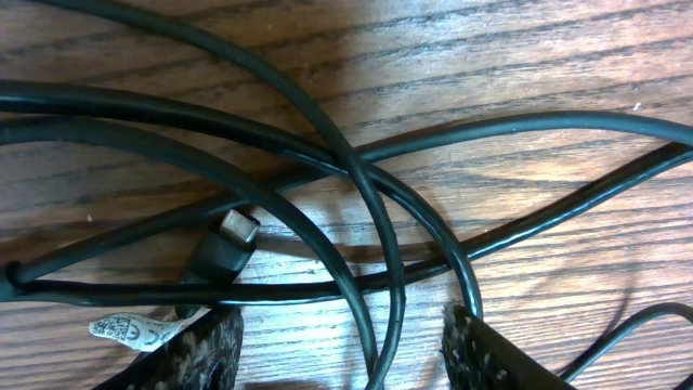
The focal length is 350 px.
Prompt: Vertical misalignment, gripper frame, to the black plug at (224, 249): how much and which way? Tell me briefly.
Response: Move 24 millimeters up.

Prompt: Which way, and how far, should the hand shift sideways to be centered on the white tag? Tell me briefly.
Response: My estimate is 49 millimeters left.

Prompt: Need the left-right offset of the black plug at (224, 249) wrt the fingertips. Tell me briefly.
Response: Best guess: 28 millimeters left.

